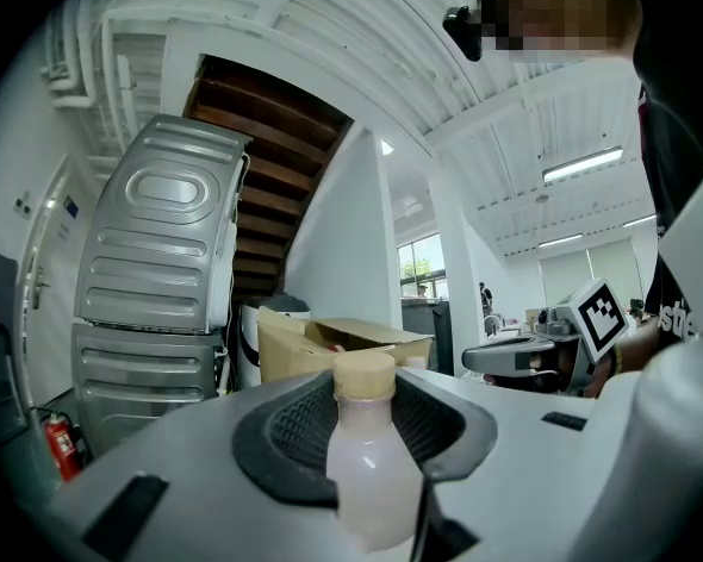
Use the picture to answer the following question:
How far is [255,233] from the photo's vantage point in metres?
1.692

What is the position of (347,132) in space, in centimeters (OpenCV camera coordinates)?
(-4.4, -122.8, 124.7)

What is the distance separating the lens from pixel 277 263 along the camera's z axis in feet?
6.819

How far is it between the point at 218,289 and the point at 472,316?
1.663 metres

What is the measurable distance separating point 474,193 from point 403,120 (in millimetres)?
1816

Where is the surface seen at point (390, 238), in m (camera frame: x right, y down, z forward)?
(0.231, -0.255, 1.047)

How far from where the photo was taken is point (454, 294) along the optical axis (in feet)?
4.730

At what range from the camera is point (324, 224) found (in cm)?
160.0

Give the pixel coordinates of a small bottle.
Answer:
[367, 460]

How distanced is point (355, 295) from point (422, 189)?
220.1cm

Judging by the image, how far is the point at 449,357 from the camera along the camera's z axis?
1.455 m

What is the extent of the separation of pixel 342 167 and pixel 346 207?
0.473 metres

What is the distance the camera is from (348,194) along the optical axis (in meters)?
1.361

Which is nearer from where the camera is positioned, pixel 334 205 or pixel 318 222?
pixel 334 205

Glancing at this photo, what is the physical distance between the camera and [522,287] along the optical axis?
4.302 meters

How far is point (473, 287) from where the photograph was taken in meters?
1.319

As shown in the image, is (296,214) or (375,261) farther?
(296,214)

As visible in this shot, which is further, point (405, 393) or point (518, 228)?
point (518, 228)
